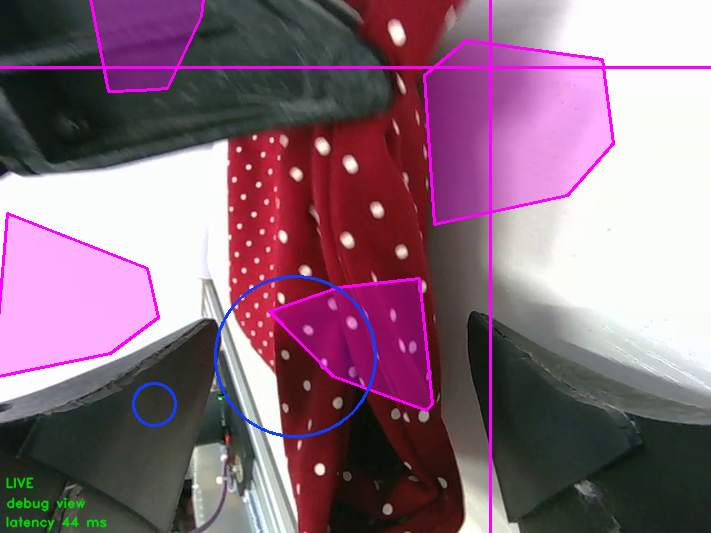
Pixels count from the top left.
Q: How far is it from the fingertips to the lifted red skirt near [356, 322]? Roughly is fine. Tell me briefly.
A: 1 in, roughly.
